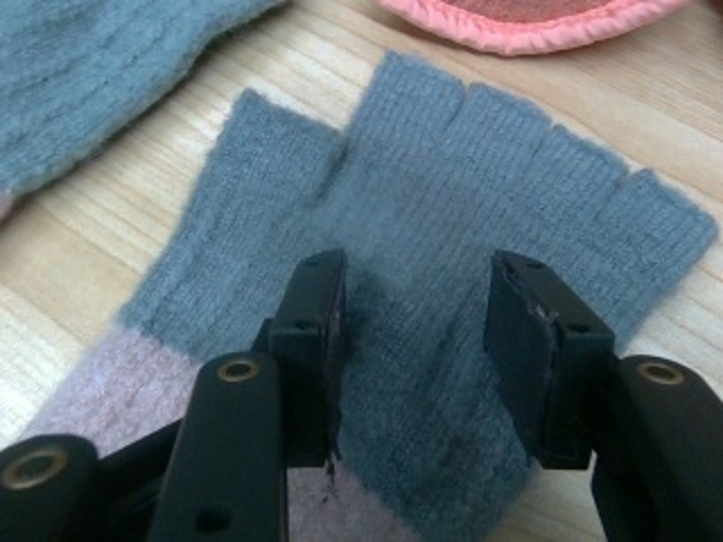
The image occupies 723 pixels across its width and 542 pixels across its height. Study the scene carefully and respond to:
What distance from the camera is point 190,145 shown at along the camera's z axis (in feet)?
0.444

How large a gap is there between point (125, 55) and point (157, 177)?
3.5cm

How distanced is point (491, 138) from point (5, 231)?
12.3 cm

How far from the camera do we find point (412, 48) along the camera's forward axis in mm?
147

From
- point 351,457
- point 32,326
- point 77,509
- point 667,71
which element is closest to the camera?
point 77,509

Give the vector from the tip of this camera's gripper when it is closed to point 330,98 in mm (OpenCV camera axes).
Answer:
(-19, -56, 29)

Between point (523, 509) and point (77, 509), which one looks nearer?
point (77, 509)

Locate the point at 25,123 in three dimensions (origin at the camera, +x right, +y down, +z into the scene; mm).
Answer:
(-84, -37, 123)

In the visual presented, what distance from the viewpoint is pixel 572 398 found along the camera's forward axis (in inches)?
2.67

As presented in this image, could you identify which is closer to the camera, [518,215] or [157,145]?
[518,215]

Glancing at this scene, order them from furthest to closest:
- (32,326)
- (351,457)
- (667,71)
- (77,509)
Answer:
(667,71)
(32,326)
(351,457)
(77,509)

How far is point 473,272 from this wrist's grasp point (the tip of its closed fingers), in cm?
1.9

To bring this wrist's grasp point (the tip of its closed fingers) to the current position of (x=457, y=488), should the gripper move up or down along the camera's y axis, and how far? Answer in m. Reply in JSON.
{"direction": "down", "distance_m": 0.032}

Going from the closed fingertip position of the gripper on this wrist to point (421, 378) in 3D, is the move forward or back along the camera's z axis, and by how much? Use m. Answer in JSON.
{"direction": "back", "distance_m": 0.020}

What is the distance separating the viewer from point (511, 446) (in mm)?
88

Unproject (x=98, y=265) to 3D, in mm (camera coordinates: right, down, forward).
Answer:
(-66, -1, 123)

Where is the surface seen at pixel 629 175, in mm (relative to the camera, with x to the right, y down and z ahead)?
(59, -21, 106)

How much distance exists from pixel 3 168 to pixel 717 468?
14.9 centimetres

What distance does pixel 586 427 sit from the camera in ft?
0.225

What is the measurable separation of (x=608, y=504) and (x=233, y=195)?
8.6 cm

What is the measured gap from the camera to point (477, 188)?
10.5 cm

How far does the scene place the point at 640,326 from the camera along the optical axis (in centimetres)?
10.5

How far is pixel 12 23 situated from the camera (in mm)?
136

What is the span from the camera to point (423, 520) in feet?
0.275

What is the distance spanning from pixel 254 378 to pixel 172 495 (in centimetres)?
1.9

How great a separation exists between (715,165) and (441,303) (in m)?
0.096

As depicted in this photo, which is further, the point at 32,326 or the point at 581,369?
the point at 32,326
